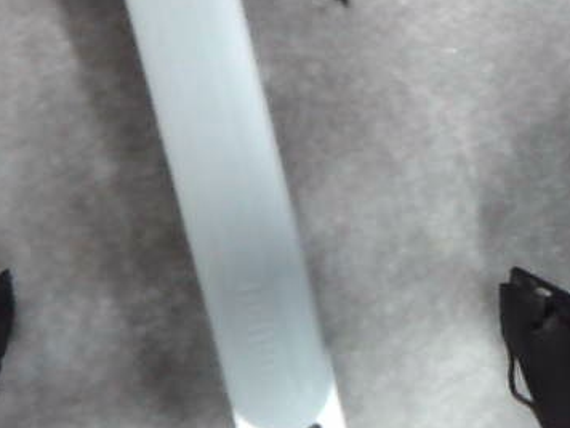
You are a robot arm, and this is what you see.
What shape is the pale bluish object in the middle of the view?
A long strip with a rounded end
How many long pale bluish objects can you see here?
Just one
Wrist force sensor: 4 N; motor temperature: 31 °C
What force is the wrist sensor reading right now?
4 N
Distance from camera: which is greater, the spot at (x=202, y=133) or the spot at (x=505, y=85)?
the spot at (x=505, y=85)
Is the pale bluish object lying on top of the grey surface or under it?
On
